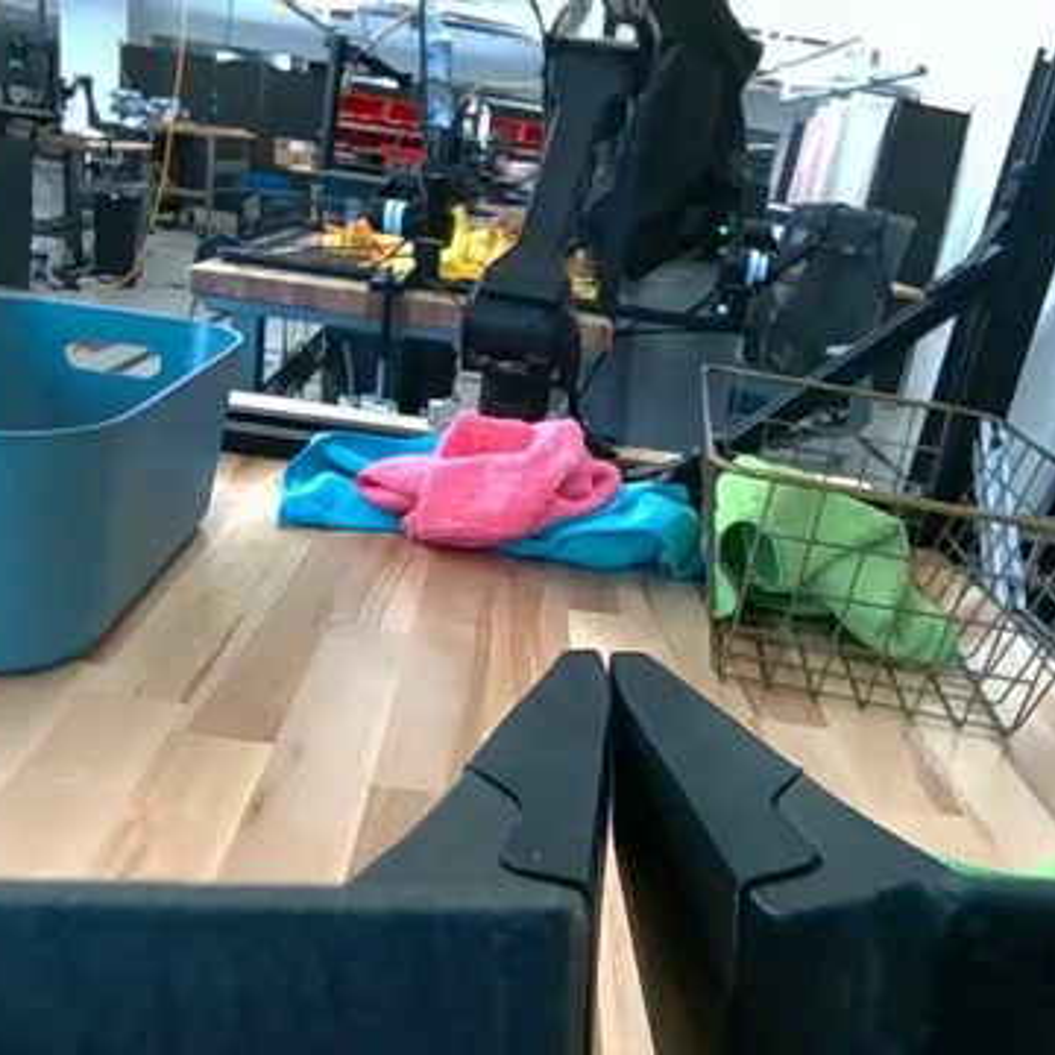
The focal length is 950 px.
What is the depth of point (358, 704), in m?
0.449
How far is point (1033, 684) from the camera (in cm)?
54.4
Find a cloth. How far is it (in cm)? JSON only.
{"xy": [810, 546], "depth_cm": 55.2}
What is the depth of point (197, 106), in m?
4.984
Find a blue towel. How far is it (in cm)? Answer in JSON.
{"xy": [643, 531], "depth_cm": 62.2}
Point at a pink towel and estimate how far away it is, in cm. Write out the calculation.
Position in the image: (511, 479)
Opposite edges: (394, 512), (581, 443)
Size in pixels = √((581 − 394)² + (512 − 443)²) = 199 px
Physical size ≈ 13.6 cm
Distance = focal length × physical size ÷ size in pixels = 950 × 13.6 ÷ 199 = 64.9 cm
